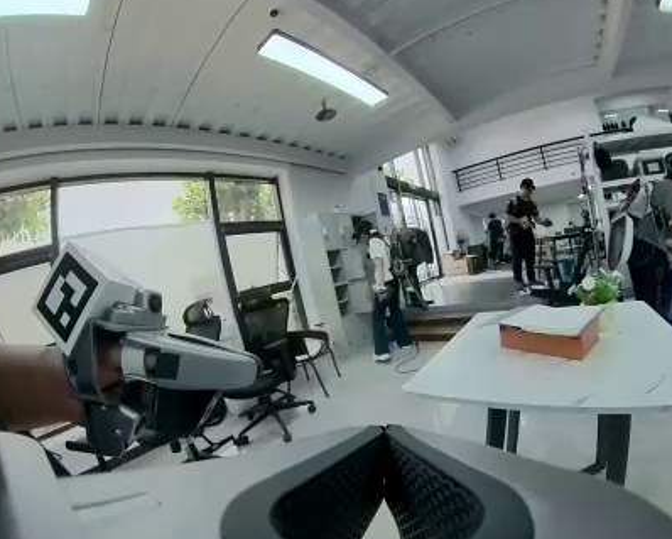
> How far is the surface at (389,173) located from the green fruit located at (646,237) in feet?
Not in the image
> Give me the range from the camera to the surface at (164,266). Measure in feet.
8.7
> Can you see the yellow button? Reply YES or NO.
NO
> Where in the image can you see any table?
(590,374)
> What is the depth value of the surface at (164,188) in feet?
9.0
